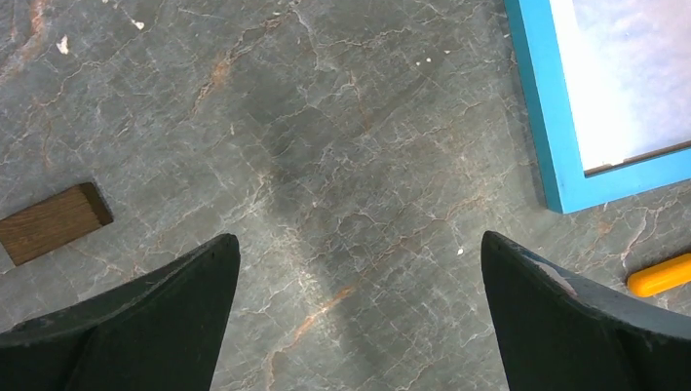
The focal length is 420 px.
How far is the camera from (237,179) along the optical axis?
0.923 feet

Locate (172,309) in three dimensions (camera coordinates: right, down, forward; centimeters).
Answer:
(-4.0, 2.7, 10.0)

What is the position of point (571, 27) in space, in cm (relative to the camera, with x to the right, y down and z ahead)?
(14.8, -11.0, 26.6)

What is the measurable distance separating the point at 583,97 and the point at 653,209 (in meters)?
0.103

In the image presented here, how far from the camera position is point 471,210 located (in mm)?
290

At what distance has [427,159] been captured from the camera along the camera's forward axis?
0.931 feet

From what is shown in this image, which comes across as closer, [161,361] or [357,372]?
[161,361]

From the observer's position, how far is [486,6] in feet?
0.888

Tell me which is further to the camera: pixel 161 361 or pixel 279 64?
pixel 279 64

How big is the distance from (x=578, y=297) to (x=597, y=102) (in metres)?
0.238

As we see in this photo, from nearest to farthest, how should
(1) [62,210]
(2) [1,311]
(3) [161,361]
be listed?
(3) [161,361], (1) [62,210], (2) [1,311]

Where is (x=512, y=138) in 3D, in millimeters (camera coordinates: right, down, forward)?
(115, -39, 284)

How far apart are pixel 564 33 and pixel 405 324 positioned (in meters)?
0.224

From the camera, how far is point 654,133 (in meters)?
0.276

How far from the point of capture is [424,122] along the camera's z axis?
0.919 ft

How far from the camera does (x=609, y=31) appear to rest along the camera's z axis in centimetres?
26.7

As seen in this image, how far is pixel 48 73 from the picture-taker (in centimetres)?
26.8

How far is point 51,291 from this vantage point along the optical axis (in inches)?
11.27

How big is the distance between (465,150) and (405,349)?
14.7cm

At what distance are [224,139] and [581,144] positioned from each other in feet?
0.779

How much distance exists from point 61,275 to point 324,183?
0.183 meters

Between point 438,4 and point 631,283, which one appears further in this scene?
point 631,283

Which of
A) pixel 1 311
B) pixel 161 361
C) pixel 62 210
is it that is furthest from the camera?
pixel 1 311
